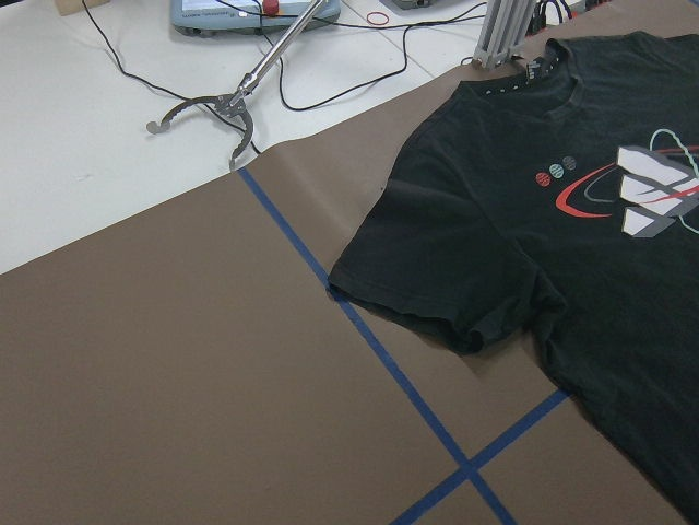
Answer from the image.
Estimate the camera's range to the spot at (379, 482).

Approximately 41.3 cm.

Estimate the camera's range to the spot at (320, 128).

Approximately 79.0 cm.

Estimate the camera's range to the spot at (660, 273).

Approximately 53.2 cm.

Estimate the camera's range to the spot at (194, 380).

Approximately 45.6 cm.

